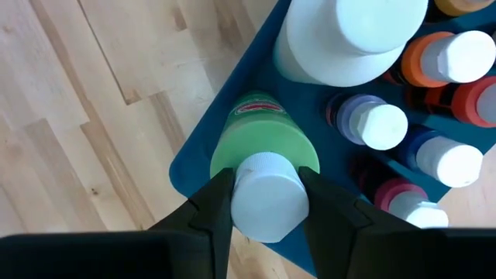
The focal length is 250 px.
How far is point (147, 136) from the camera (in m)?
0.26
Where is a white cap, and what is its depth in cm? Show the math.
Pixel: (269, 202)
Endpoints: (269, 153), (269, 242)
Apparent size = 242 - 153 = 89 px
Physical size ~ 3.4 cm
Depth = focal length * physical size / apparent size = 250 * 3.4 / 89 = 9.6 cm
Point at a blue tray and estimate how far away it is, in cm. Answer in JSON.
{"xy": [300, 97], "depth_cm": 24.3}
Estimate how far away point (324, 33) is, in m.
0.09
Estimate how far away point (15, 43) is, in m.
0.24
